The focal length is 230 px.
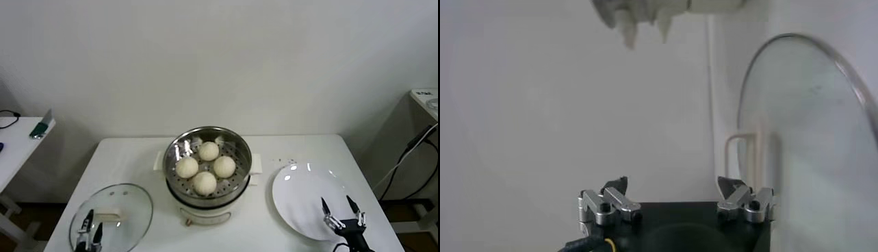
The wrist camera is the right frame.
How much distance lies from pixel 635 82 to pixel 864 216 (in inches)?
22.93

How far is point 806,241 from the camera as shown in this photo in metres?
0.23

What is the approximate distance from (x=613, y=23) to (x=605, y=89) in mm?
335

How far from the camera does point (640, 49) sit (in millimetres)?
646

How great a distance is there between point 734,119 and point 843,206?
281 mm

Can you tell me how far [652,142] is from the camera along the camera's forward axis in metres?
0.69

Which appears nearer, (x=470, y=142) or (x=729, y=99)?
(x=729, y=99)

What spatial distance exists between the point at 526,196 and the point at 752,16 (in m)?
0.81

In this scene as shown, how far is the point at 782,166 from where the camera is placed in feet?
0.88

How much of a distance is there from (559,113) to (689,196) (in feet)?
1.58

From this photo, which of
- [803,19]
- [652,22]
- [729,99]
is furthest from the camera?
[729,99]

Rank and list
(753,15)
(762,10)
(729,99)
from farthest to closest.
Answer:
(729,99), (753,15), (762,10)

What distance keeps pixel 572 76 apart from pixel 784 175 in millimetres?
604

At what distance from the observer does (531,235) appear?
0.76 meters

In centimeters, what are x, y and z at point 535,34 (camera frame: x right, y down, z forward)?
(-36.3, -26.8, 64.0)

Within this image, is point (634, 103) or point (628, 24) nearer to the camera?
point (628, 24)

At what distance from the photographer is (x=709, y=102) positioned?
66.5 cm

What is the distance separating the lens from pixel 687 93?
664mm

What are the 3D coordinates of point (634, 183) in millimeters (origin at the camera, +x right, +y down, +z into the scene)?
(-85, 176, 720)

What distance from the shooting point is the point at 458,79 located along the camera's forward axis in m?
0.66

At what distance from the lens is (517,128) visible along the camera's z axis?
690 millimetres

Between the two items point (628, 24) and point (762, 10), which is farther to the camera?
point (628, 24)

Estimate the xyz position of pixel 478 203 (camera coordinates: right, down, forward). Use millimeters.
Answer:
(-606, 248, 738)
